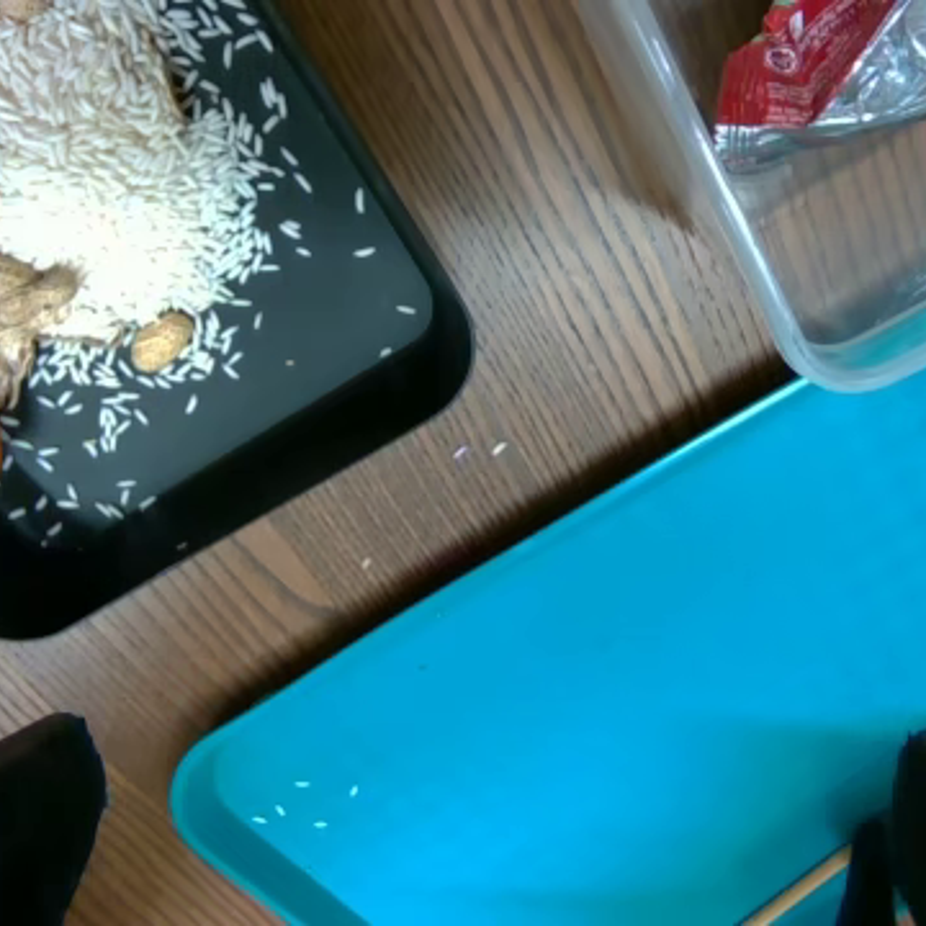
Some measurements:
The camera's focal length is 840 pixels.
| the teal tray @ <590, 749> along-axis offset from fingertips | 0.20 m. |
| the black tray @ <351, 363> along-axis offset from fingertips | 0.19 m. |
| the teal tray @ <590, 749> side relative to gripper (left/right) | Right. |
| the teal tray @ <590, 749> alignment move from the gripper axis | 0.04 m right; 0.20 m down. |
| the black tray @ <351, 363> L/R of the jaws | Left. |
